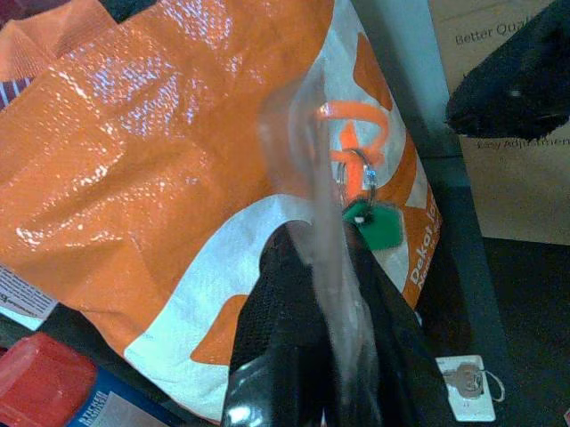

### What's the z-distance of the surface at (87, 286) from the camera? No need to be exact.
I'd say 196 mm.

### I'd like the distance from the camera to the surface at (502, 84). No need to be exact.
It's about 84 mm away.

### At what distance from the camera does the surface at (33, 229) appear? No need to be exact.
Its depth is about 180 mm.

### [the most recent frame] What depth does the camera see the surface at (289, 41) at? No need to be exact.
About 208 mm from the camera.

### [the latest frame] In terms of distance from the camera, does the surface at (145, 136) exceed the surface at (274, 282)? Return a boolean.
True

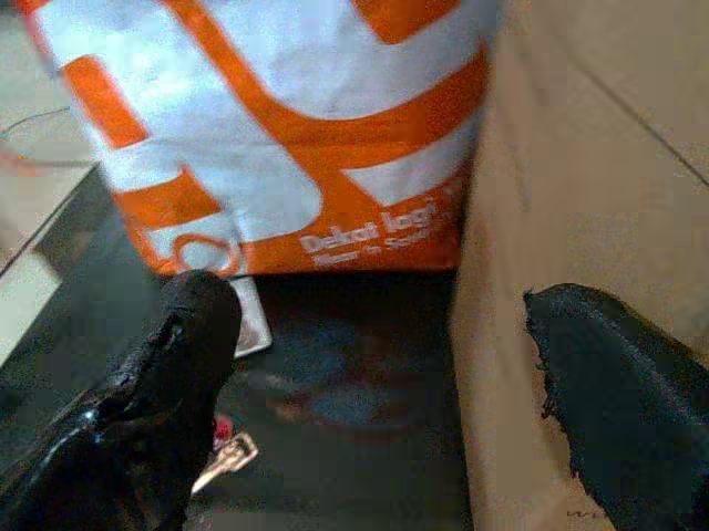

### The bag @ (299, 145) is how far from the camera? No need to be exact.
It's roughly 248 mm from the lens.

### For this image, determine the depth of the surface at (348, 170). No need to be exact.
Roughly 254 mm.

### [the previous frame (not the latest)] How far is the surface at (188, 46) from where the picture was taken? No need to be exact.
The depth is 181 mm.

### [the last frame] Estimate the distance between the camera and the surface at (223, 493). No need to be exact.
256 mm or so.

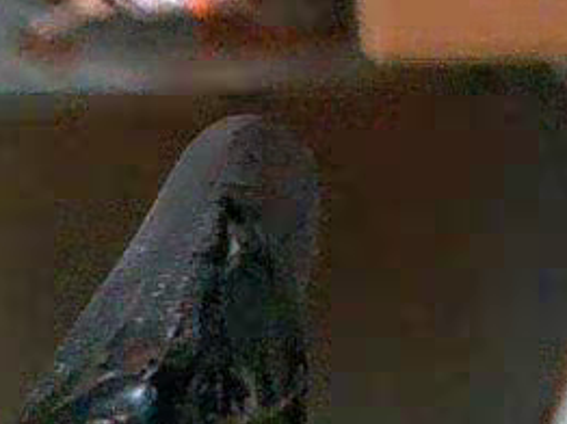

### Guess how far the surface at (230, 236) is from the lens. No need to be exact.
74 mm from the camera.

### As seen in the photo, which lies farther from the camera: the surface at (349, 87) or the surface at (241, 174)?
It's the surface at (349, 87).

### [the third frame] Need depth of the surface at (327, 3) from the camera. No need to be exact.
It's roughly 466 mm from the lens.

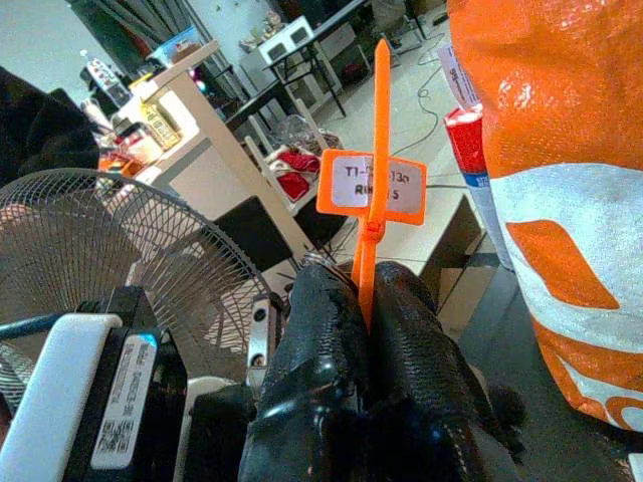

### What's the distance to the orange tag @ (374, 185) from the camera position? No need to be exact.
The camera is 95 mm from the orange tag @ (374, 185).

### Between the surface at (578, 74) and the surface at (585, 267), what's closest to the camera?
The surface at (578, 74) is nearer the lens.

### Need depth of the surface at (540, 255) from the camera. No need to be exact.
234 mm, roughly.

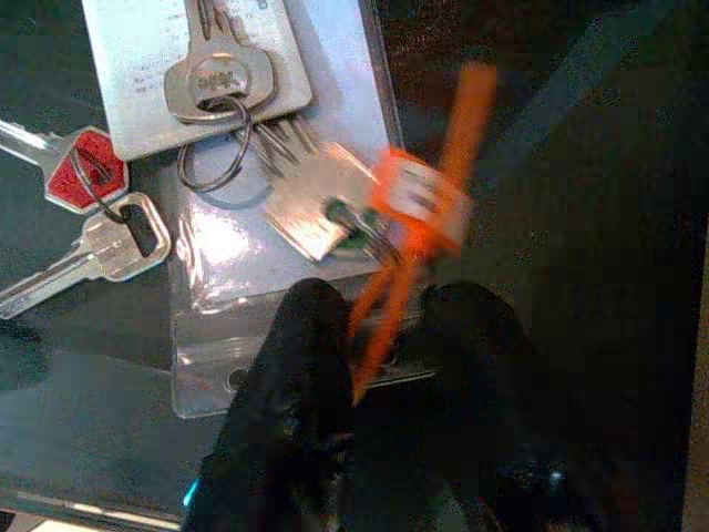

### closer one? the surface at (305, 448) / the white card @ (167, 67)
Going with the surface at (305, 448).

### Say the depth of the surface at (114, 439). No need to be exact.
The depth is 111 mm.

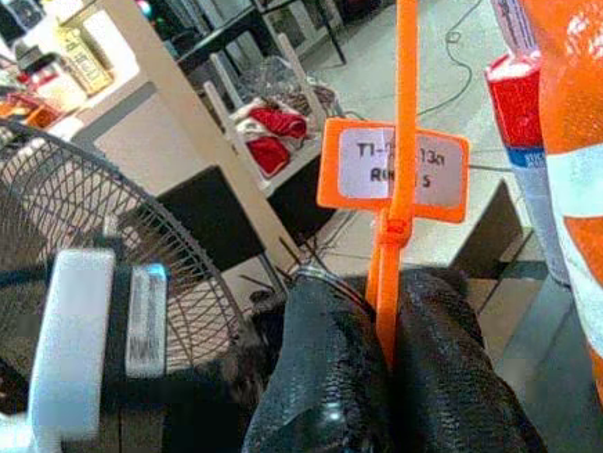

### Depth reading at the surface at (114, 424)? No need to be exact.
Depth: 120 mm.

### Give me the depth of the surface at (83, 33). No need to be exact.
1443 mm.

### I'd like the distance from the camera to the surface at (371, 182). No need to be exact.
Maybe 101 mm.

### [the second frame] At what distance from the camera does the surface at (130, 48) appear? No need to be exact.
The depth is 239 mm.

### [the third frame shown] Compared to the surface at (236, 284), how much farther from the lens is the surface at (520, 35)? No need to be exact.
Around 341 mm deeper.

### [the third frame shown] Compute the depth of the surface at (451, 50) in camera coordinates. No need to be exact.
Close to 422 mm.

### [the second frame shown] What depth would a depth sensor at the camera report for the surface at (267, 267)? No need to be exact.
325 mm, roughly.

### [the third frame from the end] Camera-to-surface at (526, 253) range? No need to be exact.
It's 245 mm away.

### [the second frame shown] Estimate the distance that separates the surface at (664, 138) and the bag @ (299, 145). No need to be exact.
Somewhere around 191 mm.

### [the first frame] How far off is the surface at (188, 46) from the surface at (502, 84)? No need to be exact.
Around 150 mm.

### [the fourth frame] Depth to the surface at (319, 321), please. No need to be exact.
Roughly 69 mm.

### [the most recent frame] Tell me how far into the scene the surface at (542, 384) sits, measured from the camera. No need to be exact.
It's about 414 mm away.

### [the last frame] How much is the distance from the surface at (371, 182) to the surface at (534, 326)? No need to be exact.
Close to 418 mm.

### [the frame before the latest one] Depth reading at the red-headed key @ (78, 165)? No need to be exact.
112 mm.

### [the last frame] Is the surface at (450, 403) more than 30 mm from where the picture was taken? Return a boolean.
True

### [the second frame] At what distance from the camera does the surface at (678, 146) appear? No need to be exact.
Depth: 81 mm.

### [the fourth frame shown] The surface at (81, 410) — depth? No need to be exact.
Somewhere near 87 mm.

